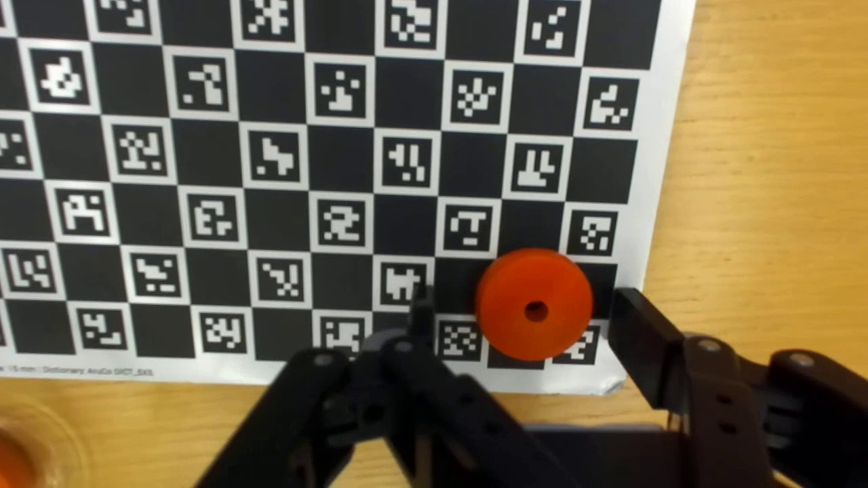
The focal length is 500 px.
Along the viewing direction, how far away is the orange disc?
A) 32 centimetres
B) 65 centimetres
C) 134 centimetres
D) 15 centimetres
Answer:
D) 15 centimetres
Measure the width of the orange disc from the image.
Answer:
4 centimetres
